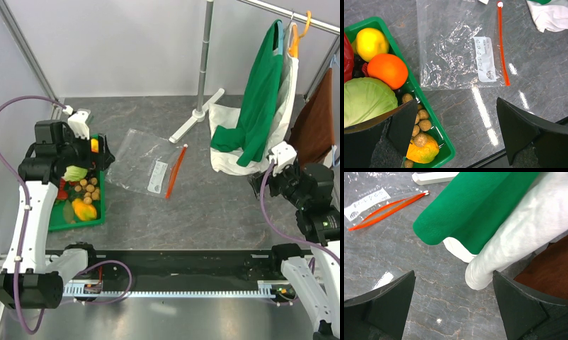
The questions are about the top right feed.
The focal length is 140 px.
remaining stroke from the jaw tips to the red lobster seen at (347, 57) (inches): 5.4
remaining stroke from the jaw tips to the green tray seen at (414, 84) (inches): 4.7
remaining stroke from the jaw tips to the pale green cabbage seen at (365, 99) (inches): 1.5
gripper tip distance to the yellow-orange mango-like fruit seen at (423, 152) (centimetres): 21.9
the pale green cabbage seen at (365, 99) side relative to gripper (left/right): left
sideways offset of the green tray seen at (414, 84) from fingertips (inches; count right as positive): -3.8
